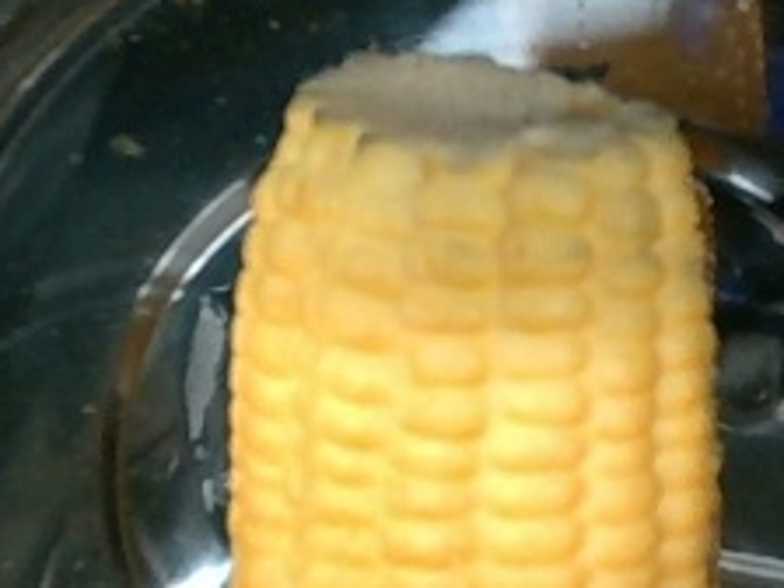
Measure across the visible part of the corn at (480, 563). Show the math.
Actual size ≈ 4.4 cm
Opposite edges: (236, 563), (712, 563)
Apparent size = 712 − 236 = 476 px
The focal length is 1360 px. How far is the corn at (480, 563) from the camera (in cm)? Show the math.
Depth = focal length × actual size ÷ apparent size = 1360 × 4.4 ÷ 476 = 12.6 cm
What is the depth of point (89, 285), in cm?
18.9
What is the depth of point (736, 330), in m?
0.196
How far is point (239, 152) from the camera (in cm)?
18.2
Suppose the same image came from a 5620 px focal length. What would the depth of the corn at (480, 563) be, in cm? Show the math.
Depth = focal length × actual size ÷ apparent size = 5620 × 4.4 ÷ 476 = 51.9 cm
